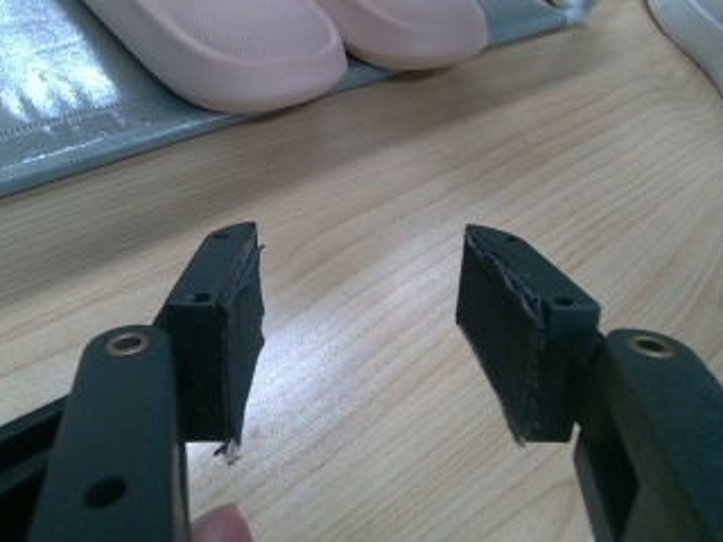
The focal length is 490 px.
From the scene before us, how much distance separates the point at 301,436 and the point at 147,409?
10.4cm

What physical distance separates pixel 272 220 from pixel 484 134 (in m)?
0.140

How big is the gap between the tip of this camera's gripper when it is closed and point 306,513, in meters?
0.081

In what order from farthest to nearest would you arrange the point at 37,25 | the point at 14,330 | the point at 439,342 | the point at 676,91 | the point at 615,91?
the point at 676,91, the point at 615,91, the point at 37,25, the point at 439,342, the point at 14,330

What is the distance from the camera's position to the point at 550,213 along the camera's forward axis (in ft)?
0.837

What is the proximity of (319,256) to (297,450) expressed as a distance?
77mm

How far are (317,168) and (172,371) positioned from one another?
168mm

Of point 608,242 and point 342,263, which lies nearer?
point 342,263

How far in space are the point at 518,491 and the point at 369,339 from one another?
72 mm

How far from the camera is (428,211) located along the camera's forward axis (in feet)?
0.758

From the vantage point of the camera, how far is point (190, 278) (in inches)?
3.34

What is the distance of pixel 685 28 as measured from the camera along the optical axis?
1.359 ft

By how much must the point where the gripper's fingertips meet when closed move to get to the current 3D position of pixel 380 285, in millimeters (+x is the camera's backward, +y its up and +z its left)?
(-88, -4, -5)

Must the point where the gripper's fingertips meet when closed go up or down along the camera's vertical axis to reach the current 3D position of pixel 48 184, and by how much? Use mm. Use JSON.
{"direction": "up", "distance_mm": 35}

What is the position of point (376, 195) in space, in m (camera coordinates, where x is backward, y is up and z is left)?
(-0.227, 0.035, -0.006)

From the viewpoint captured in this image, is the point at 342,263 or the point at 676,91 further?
the point at 676,91

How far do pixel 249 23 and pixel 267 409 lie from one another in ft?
0.532

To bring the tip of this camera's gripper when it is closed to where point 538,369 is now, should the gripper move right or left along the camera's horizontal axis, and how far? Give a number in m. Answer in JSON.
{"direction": "right", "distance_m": 0.026}

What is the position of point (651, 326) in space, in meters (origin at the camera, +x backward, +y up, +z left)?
(-0.231, -0.025, -0.132)

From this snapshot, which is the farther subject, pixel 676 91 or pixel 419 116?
pixel 676 91

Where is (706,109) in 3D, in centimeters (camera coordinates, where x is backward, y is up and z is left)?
(-37.3, 11.8, -25.1)

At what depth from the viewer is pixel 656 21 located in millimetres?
440

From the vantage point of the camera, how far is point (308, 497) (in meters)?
0.148

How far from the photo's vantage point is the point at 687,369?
7.0cm

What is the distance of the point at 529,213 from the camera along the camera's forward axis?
251 millimetres

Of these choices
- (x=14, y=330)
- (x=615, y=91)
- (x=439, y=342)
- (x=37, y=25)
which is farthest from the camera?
(x=615, y=91)

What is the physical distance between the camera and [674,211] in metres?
0.288
